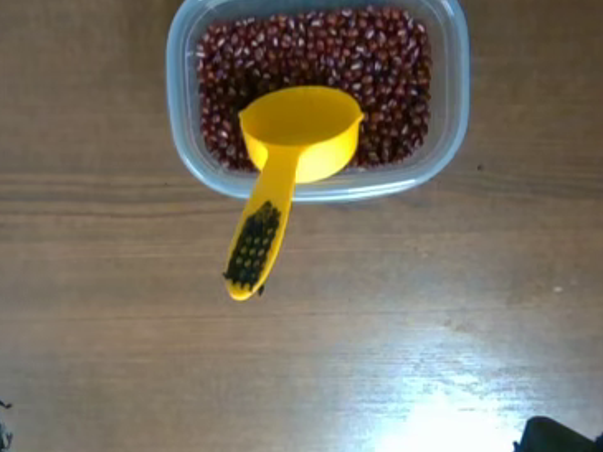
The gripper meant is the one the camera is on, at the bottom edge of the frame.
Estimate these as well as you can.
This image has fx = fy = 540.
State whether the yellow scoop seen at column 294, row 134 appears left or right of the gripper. right
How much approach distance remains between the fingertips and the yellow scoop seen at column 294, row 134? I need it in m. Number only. 0.20
